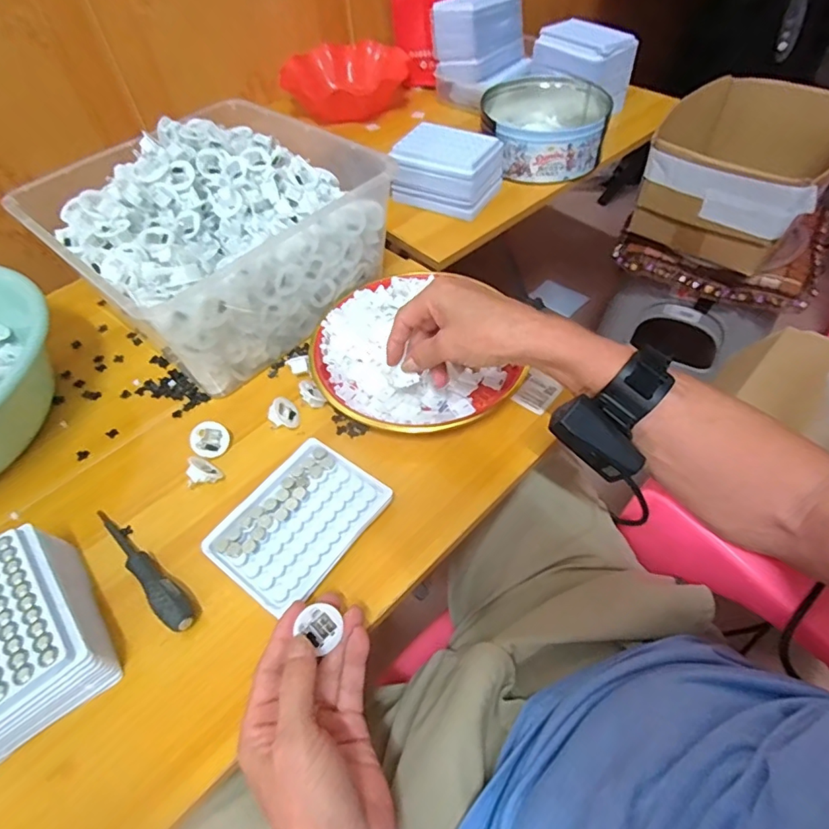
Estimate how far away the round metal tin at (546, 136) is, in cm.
77.3
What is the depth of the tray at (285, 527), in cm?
43.9
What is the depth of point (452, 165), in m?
0.691
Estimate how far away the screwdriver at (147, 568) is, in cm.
41.7
